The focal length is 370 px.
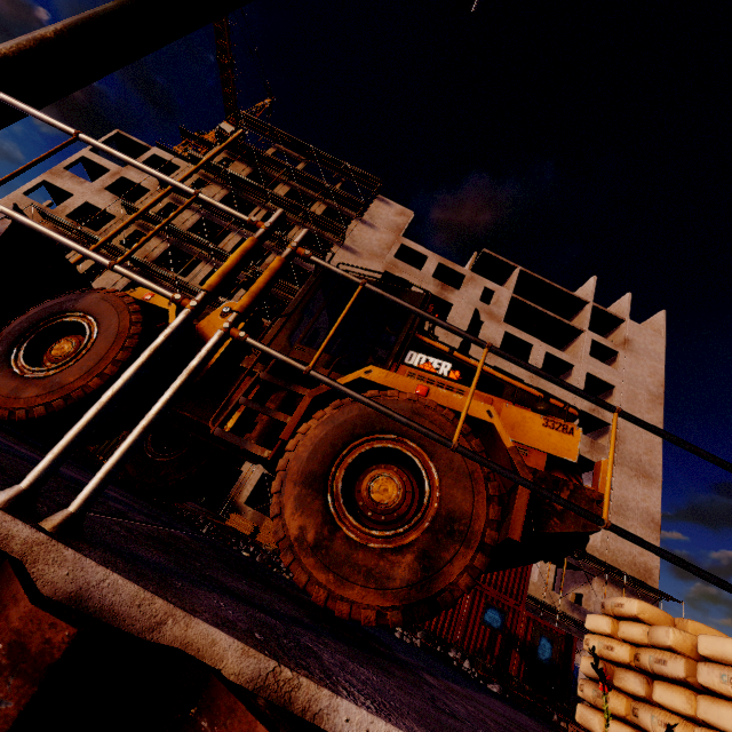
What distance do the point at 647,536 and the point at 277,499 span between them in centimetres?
3363

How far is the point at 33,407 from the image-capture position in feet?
12.2

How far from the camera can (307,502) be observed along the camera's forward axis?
298 cm

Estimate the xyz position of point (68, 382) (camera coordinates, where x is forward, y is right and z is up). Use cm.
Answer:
(384, -313, -17)

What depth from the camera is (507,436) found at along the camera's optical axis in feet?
11.1

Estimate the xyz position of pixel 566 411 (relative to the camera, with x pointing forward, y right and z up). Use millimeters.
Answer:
(4180, 2292, -516)

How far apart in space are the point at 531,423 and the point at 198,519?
684 centimetres

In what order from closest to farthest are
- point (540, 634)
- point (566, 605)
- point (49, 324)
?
1. point (49, 324)
2. point (540, 634)
3. point (566, 605)

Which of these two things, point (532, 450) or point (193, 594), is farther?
point (532, 450)

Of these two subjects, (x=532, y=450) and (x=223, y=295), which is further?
(x=223, y=295)

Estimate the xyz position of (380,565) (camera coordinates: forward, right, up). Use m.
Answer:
(2.70, 0.11, -1.47)

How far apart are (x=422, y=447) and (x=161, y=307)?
12.3ft

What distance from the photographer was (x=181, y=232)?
28922mm

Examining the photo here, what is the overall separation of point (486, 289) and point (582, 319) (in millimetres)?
10138

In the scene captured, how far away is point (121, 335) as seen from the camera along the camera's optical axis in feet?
13.7

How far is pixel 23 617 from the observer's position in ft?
2.10

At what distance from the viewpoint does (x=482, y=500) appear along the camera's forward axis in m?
2.91

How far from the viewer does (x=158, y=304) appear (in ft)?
15.4

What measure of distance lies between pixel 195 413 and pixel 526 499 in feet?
13.3

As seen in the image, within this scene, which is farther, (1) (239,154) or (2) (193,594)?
(1) (239,154)

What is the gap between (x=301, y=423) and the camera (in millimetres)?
3795

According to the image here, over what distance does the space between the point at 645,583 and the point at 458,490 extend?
29.7 metres

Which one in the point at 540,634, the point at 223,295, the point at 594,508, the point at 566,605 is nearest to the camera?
the point at 594,508
